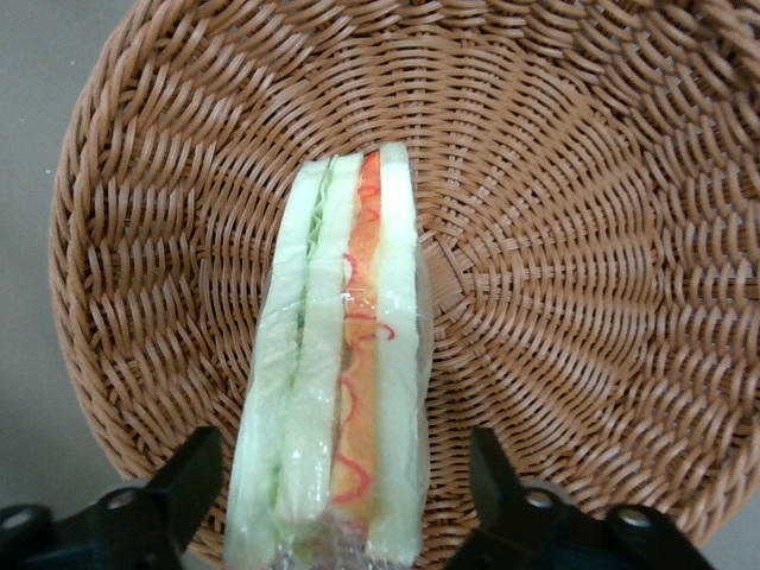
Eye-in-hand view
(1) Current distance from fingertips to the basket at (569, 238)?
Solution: Approx. 5.1 inches.
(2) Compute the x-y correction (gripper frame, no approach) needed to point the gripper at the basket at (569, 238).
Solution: 3.8 inches to the right / 2.7 inches up.
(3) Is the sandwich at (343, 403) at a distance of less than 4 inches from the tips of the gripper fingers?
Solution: Yes.
